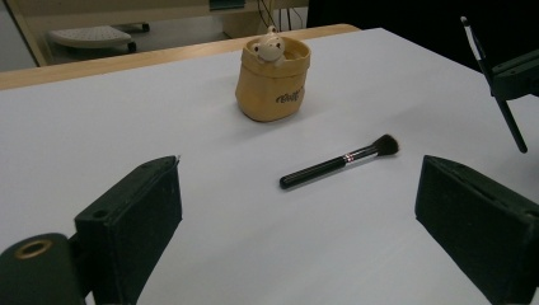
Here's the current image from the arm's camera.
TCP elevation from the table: 0.118 m
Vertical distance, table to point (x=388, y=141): 0.015 m
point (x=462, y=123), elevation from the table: 0.000 m
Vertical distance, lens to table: 0.200 m
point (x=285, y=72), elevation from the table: 0.065 m
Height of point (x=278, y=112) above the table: 0.016 m
